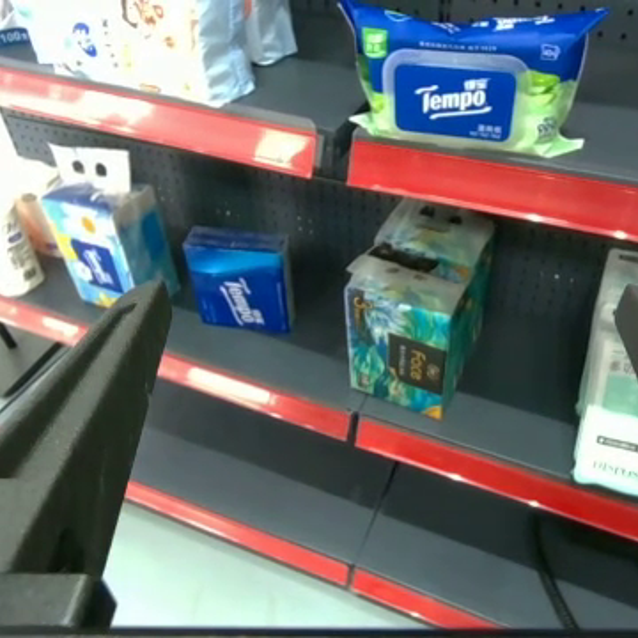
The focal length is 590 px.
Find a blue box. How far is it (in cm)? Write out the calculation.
Position in the image: (238, 263)
Opposite edges: (189, 276), (290, 283)
Apparent size = sqrt((290 - 189)^2 + (283 - 276)^2) = 101 px
Actual size ≈ 14.5 cm
Distance = focal length * actual size / apparent size = 590 * 14.5 / 101 = 84.7 cm
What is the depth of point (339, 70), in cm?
60.6
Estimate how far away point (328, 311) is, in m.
0.92
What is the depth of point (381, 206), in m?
0.88
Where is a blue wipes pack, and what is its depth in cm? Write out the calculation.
Position in the image: (470, 82)
Opposite edges: (359, 75), (577, 83)
Apparent size = sqrt((577 - 359)^2 + (83 - 75)^2) = 218 px
Actual size ≈ 16.9 cm
Distance = focal length * actual size / apparent size = 590 * 16.9 / 218 = 45.7 cm
